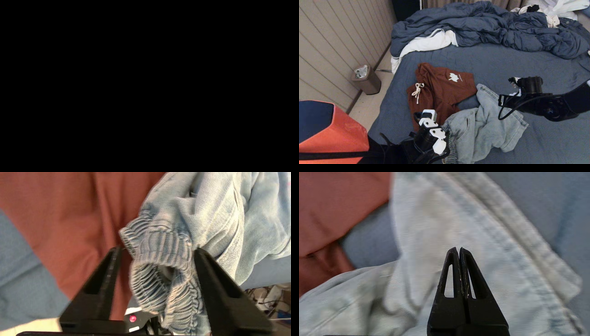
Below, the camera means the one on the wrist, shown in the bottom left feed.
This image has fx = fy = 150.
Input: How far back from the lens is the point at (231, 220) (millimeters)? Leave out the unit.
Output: 165
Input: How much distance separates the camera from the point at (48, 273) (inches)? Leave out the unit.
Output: 8.2
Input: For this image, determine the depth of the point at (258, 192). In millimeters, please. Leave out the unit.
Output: 260
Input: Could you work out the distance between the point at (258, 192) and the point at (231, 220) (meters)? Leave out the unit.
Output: 0.157
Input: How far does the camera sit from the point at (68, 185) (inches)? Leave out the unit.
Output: 6.9
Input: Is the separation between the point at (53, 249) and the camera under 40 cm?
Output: yes
